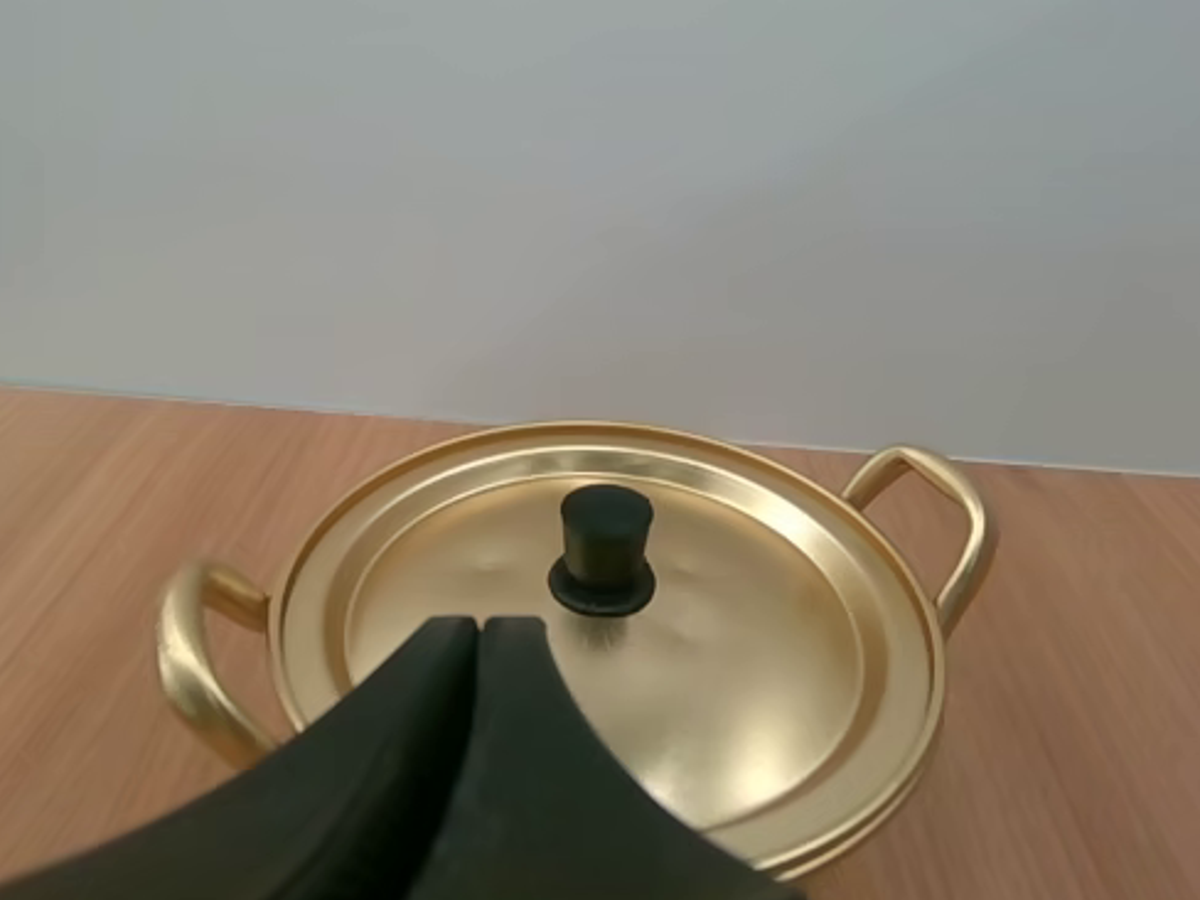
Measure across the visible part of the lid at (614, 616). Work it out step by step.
Actual size ≈ 15.7 cm
Edges: (318, 526), (939, 715)
Size in pixels = √((939 - 318)² + (715 - 526)²) = 649 px
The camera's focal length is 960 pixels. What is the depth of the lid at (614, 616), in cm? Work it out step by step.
Depth = focal length · actual size / size in pixels = 960 · 15.7 / 649 = 23.2 cm
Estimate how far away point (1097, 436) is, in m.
0.436
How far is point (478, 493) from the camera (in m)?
0.271
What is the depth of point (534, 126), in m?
0.374
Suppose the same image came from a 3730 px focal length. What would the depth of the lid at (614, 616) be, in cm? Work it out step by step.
Depth = focal length · actual size / size in pixels = 3730 · 15.7 / 649 = 90.2 cm
